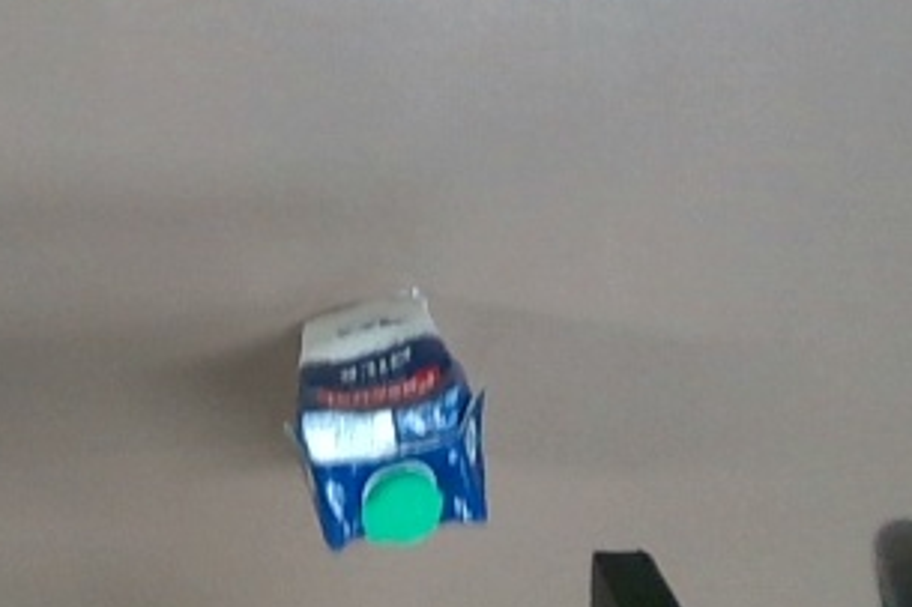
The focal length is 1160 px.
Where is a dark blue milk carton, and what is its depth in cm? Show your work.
Pixel: (390, 423)
Edge pixels: (300, 450), (480, 394)
Span in the image = √((480 − 300)² + (450 − 394)²) = 189 px
Actual span ≈ 8.2 cm
Depth = focal length × actual span / span in the image = 1160 × 8.2 / 189 = 50.3 cm
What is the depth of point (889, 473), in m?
0.684
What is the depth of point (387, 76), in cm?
66.5
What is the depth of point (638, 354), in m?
0.679
